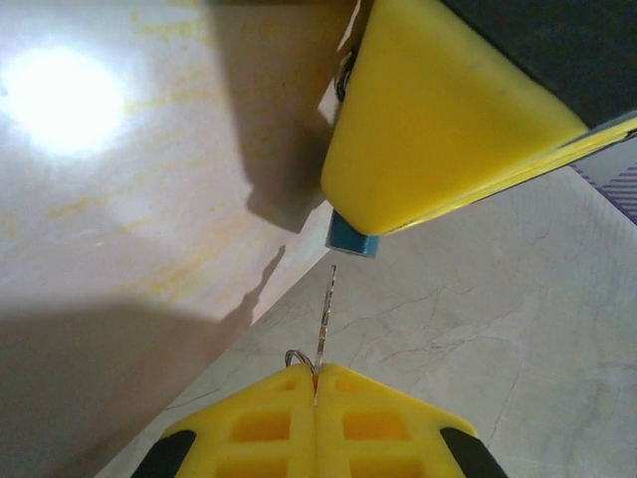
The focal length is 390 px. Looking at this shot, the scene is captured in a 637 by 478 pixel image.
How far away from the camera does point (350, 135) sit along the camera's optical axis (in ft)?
0.227

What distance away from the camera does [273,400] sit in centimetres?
7.4

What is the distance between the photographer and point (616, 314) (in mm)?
345

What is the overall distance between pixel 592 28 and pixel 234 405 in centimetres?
7.8

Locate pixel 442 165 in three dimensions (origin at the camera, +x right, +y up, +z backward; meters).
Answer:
(0.020, 0.012, -0.061)

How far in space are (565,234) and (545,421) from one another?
23.2 cm

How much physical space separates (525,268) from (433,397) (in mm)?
171

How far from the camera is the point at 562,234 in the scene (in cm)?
39.0

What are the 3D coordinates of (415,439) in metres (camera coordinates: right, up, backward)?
(0.016, -0.031, -0.061)

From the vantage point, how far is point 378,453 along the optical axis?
0.059 m

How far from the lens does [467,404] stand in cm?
21.0

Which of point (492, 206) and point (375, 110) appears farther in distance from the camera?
point (492, 206)

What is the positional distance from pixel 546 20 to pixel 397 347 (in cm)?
18.5

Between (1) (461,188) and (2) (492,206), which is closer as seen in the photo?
(1) (461,188)

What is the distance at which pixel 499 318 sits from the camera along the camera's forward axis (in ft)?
0.874

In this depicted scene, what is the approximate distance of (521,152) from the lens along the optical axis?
5.3 centimetres

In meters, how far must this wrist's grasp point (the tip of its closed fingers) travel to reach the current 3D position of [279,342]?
0.092

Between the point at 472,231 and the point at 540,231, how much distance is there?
10.6 centimetres

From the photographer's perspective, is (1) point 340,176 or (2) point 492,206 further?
(2) point 492,206

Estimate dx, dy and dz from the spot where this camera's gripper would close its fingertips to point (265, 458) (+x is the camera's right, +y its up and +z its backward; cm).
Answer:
(-0.8, 0.2, 3.4)

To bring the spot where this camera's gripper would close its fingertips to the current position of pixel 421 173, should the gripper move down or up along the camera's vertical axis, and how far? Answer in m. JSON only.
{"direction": "up", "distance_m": 0.046}

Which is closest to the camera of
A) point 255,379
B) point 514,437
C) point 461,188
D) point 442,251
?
point 461,188

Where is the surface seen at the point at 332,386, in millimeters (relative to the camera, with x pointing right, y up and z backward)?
(4, -30, -79)

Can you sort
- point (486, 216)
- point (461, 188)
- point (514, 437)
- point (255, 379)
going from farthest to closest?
point (486, 216)
point (514, 437)
point (255, 379)
point (461, 188)

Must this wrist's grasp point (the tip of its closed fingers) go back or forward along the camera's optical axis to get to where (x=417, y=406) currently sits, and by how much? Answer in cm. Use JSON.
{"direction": "back", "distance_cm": 2.2}

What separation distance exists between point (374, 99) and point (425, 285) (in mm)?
205

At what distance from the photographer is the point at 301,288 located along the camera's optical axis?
0.675 ft
